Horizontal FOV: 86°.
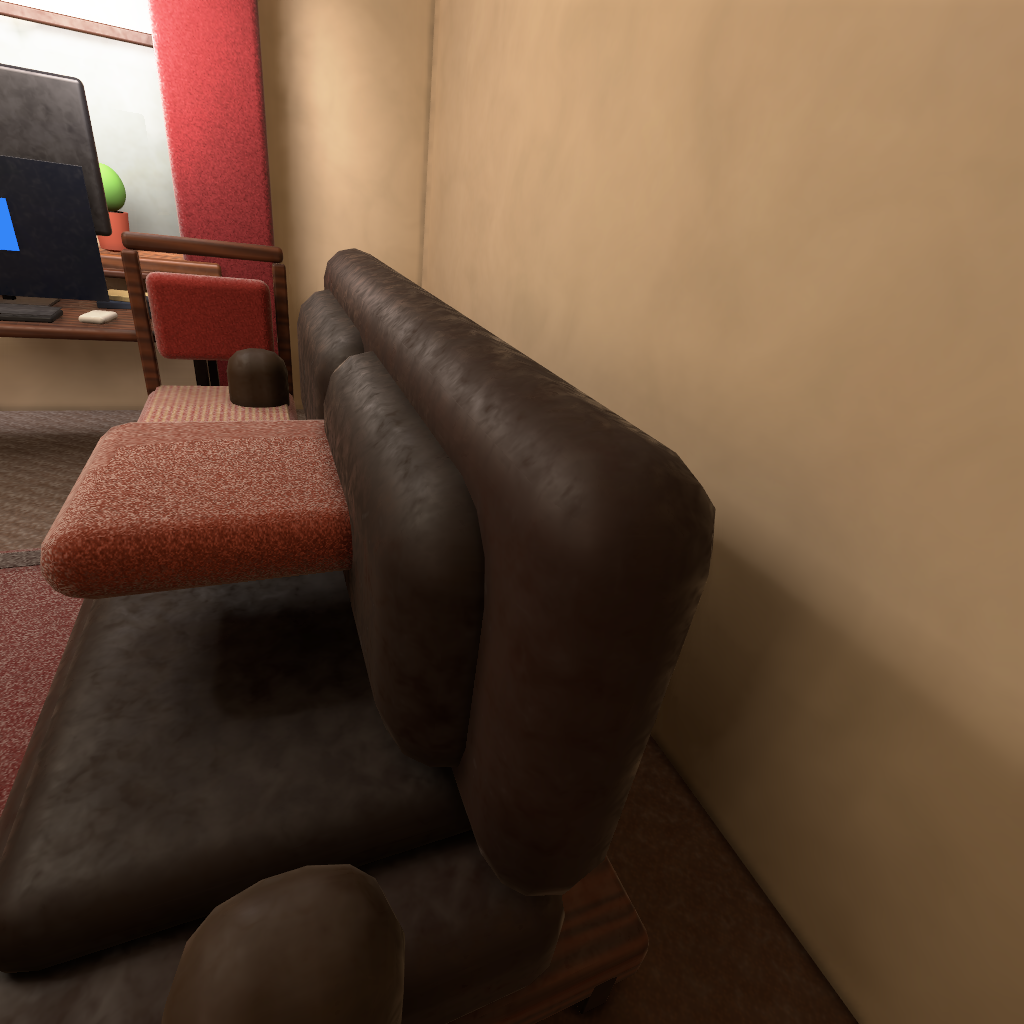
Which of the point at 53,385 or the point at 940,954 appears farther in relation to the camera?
the point at 53,385

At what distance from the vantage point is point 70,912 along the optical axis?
695mm

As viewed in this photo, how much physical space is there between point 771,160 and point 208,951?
151.0 centimetres

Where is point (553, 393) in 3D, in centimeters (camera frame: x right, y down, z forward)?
(5.1, -14.7, 67.9)

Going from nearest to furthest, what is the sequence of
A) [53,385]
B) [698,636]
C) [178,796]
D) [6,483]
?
[178,796]
[698,636]
[6,483]
[53,385]

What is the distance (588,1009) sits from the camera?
105.3 centimetres

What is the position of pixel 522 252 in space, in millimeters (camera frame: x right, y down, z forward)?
(42, -1041, 2201)

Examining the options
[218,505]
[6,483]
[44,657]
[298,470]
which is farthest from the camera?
[6,483]

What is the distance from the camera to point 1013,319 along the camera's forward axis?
0.785m

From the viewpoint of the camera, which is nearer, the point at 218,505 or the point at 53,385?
the point at 218,505

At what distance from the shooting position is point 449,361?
0.858m

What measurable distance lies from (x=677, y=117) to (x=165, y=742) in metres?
1.732

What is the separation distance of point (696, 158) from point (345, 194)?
8.323ft

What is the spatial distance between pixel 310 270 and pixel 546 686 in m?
3.400

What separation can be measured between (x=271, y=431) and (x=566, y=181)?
4.395 feet

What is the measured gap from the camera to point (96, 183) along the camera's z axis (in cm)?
213.5

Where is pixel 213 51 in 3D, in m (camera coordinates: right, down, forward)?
(-1.343, -2.072, 2.469)

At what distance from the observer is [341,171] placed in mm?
3116

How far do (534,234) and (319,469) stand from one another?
1.474 m

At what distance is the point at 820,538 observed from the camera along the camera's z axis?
1092mm

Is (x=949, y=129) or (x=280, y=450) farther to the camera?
(x=280, y=450)

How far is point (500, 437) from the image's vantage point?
25.49 inches

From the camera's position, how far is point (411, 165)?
3232mm
